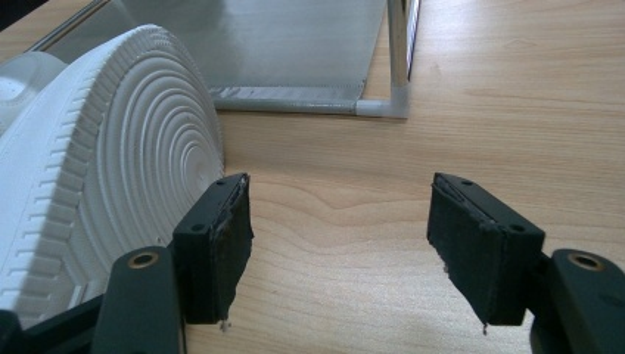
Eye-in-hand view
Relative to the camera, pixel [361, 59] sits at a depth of 11in.
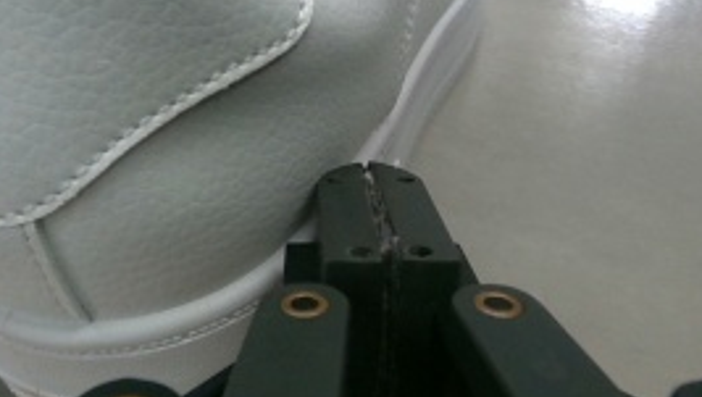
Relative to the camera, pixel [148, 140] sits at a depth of 4in.
